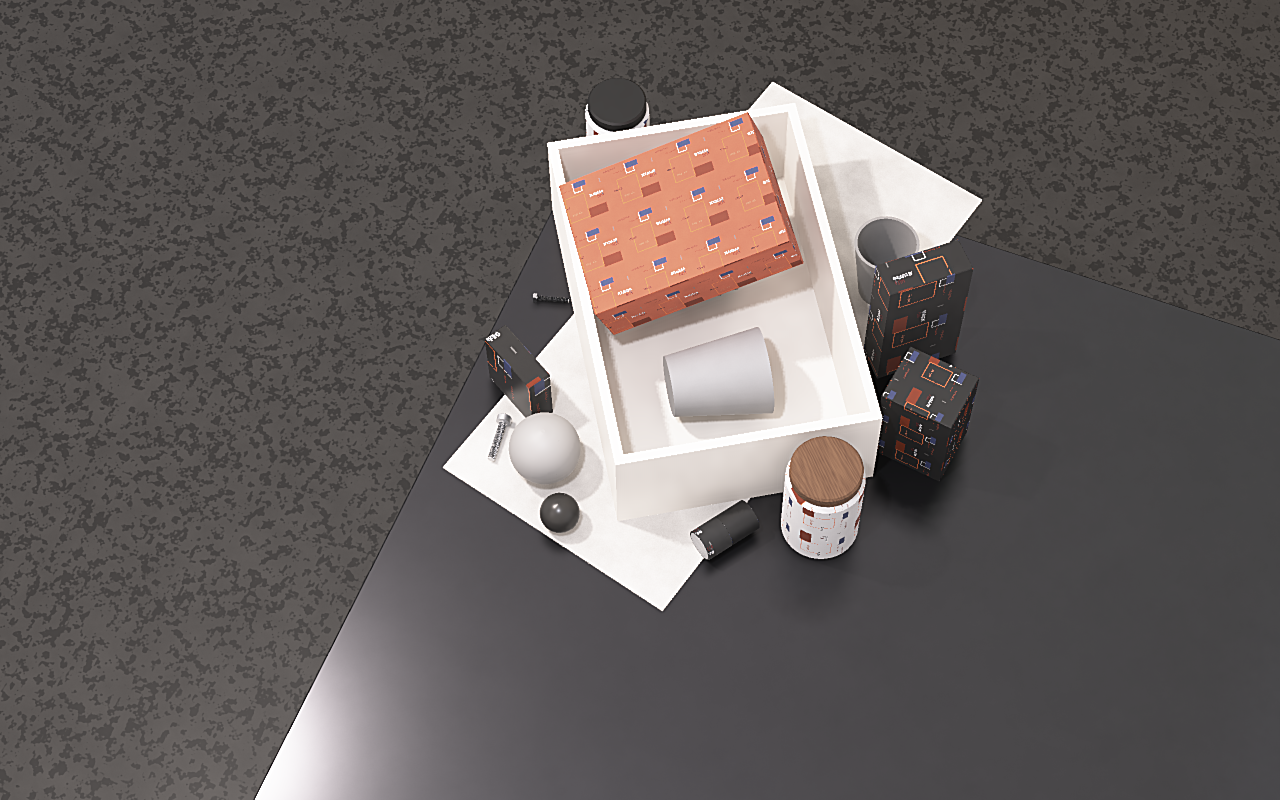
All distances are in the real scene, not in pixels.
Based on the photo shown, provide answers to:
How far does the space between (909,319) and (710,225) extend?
0.717 ft

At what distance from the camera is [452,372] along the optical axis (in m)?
3.276

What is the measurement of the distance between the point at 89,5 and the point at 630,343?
60.40 inches

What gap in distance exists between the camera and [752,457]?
89.41 inches

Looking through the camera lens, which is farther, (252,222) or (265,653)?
(252,222)

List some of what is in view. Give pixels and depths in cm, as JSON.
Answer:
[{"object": "bolt", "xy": [503, 423], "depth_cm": 237.8}, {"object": "cup", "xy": [881, 248], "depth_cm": 244.3}]

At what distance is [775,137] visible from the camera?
2.466m

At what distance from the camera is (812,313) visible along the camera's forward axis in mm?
2447

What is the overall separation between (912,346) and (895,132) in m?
1.147

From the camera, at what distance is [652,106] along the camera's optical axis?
3496 mm

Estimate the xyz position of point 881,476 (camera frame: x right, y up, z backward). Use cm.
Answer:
(24.2, -7.7, -235.8)

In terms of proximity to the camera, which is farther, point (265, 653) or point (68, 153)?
point (68, 153)

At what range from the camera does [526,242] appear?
3381 millimetres

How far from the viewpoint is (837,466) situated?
2.223 m

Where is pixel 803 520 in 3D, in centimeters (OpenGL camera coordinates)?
(15.6, -11.5, -224.8)

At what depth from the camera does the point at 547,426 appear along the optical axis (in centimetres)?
230.7

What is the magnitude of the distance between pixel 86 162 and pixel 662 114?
2.789ft

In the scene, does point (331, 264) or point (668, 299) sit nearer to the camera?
point (668, 299)
